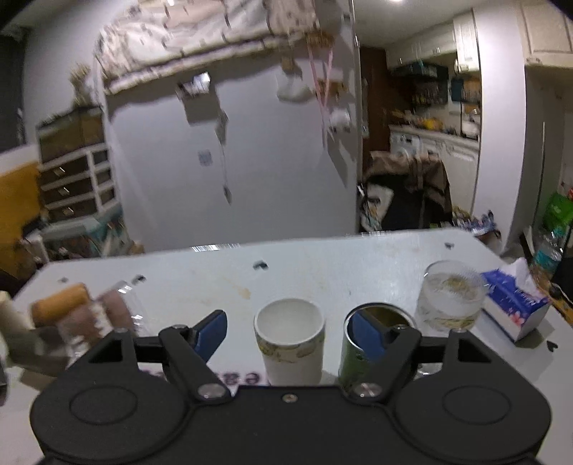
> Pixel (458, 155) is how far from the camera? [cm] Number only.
169.7
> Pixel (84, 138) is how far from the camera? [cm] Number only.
77.1
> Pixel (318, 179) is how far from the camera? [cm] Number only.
113.3
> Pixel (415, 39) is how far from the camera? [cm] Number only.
183.3
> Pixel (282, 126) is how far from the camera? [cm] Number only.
101.7
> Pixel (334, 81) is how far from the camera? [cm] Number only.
92.3
